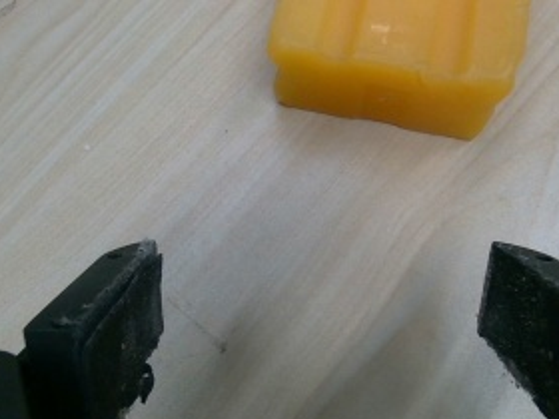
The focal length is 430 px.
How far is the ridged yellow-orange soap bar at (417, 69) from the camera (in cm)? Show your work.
Actual size ~ 6.5 cm
Opposite edges: (280, 69), (516, 69)
Size in pixels = 516 - 280 = 236 px
Distance from the camera = focal length * actual size / size in pixels = 430 * 6.5 / 236 = 11.8 cm
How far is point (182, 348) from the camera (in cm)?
12.8
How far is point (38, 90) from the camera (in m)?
0.159
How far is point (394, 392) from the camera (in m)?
0.120
